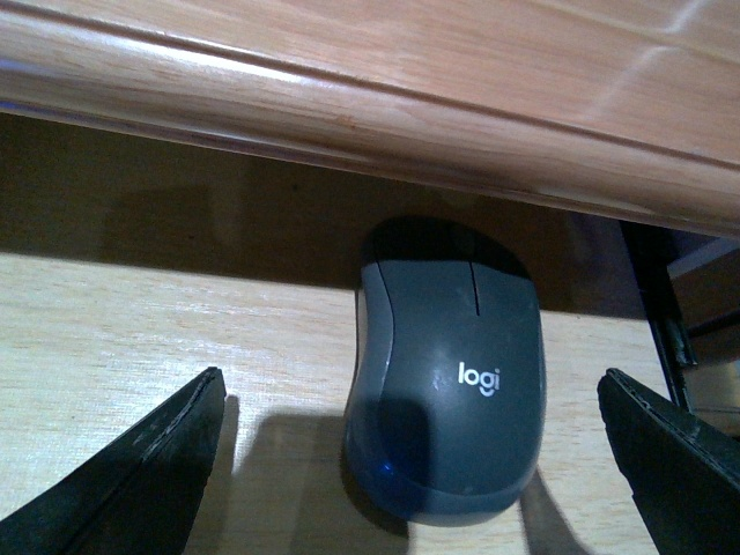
In the gripper's forward direction, the gap from the tips to the mouse measures 1.1 centimeters.
To line the gripper up with the mouse, it needs to move 1.1 centimeters right.
